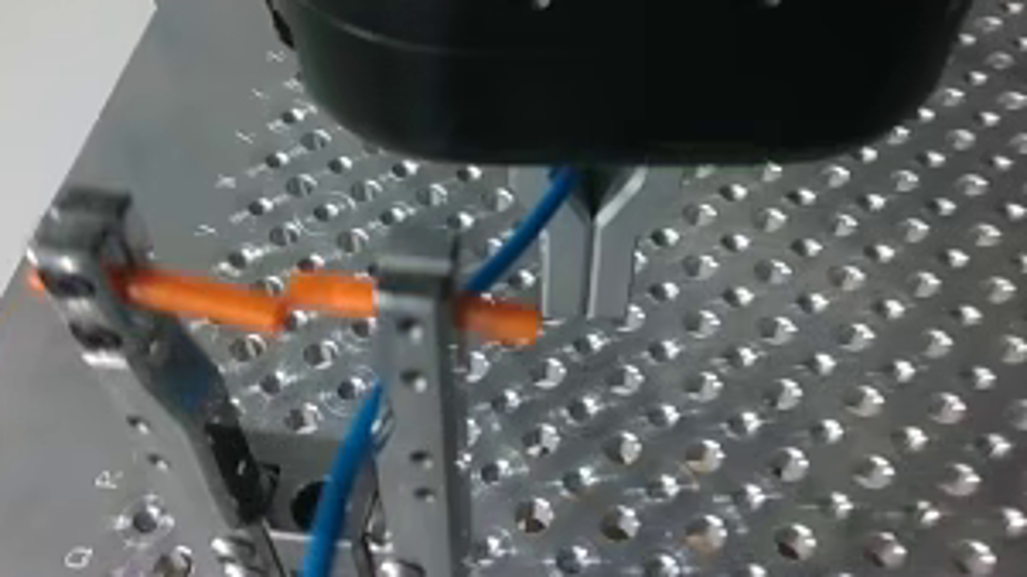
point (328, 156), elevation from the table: 0.0 centimetres
